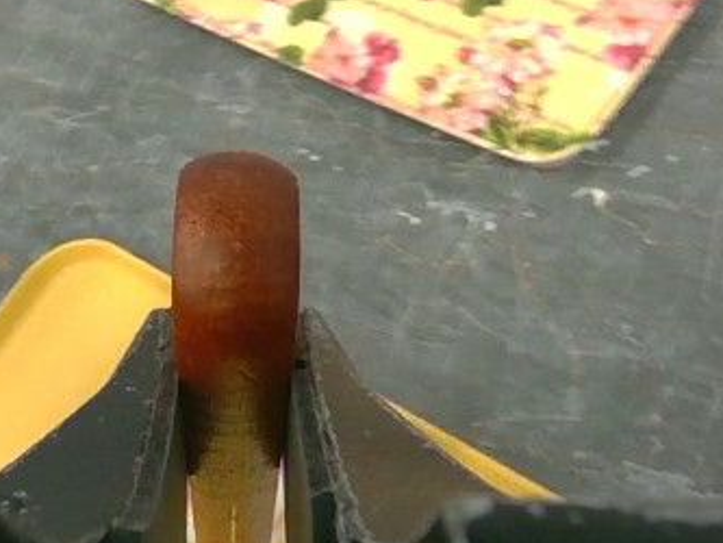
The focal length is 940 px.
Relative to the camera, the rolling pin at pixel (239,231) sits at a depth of ten centimetres.
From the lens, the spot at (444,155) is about forty centimetres away.
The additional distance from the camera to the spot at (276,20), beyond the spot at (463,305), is ten centimetres.
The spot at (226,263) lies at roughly ten centimetres from the camera.
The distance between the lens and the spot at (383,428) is ten centimetres.
